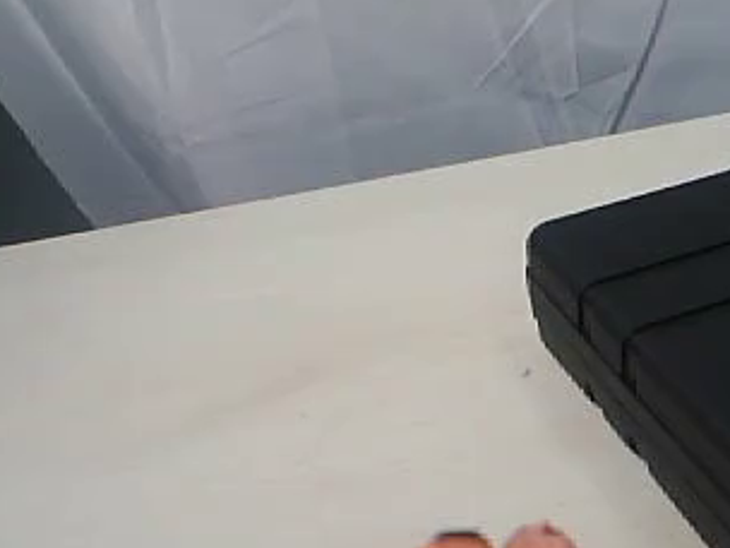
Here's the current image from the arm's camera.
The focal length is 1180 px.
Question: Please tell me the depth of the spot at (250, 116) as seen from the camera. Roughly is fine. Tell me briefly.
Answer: Roughly 81 centimeters from the viewpoint.

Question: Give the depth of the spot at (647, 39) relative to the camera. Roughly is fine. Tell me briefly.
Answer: About 79 centimeters from the camera.

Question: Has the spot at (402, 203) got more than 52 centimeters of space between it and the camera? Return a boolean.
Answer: true

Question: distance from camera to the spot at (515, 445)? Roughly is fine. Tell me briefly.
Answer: About 47 centimeters from the camera.

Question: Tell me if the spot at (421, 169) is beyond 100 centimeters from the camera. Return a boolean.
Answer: false

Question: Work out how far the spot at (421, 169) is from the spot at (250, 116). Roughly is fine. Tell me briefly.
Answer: Roughly 12 centimeters in a straight line.

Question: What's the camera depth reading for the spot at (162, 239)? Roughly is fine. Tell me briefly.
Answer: The depth is 71 centimeters.

